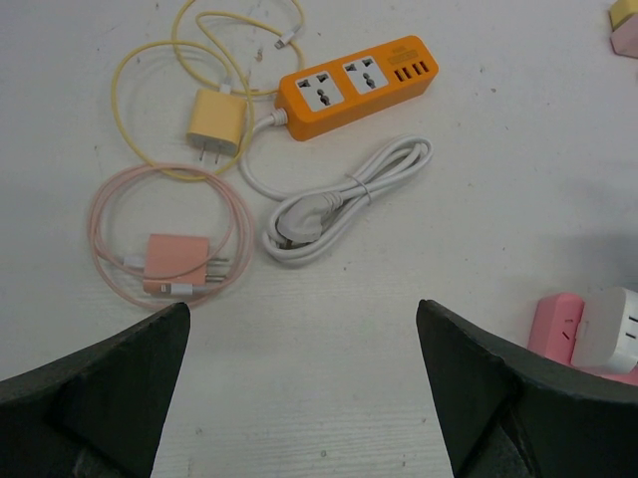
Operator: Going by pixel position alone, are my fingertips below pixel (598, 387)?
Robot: no
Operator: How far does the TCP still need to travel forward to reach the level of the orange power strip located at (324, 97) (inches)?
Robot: approx. 9.3 inches
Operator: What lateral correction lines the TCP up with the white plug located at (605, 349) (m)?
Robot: right: 0.216 metres
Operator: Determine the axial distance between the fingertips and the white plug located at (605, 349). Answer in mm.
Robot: approx. 49 millimetres
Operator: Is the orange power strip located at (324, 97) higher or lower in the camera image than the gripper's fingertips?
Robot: higher
